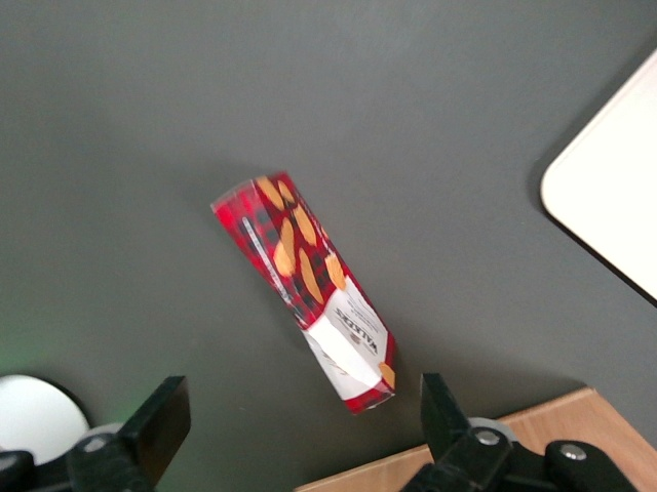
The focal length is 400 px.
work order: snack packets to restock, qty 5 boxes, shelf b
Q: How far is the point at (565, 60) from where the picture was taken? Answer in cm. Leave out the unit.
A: 34.4
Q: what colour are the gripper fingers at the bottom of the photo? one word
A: black
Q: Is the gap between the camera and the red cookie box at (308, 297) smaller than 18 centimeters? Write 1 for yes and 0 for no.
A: 0
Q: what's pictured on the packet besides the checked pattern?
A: brown almond shapes
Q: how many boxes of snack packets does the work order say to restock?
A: 5 boxes
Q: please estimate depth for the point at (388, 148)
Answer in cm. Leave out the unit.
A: 37.8
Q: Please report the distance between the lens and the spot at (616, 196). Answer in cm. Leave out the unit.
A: 36.1
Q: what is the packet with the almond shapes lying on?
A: it's lying on the plain grey surface.
